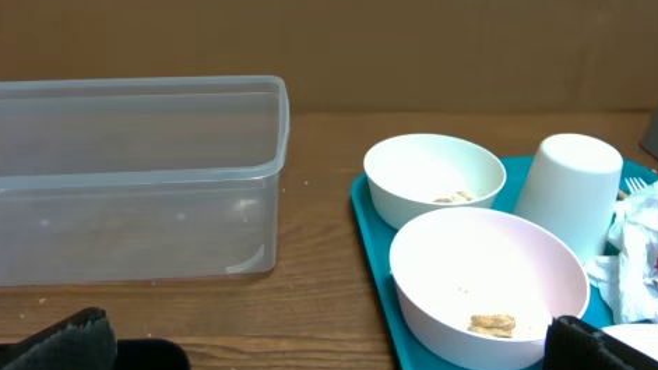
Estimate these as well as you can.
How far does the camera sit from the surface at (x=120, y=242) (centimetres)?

31.6 centimeters.

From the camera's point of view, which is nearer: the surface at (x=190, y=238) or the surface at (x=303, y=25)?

The surface at (x=190, y=238).

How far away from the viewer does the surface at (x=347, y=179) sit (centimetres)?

47.1 centimeters.

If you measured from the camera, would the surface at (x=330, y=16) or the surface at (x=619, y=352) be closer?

The surface at (x=619, y=352).

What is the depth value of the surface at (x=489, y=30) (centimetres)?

56.4 centimeters.

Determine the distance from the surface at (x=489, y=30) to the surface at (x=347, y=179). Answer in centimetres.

28.0 centimeters.

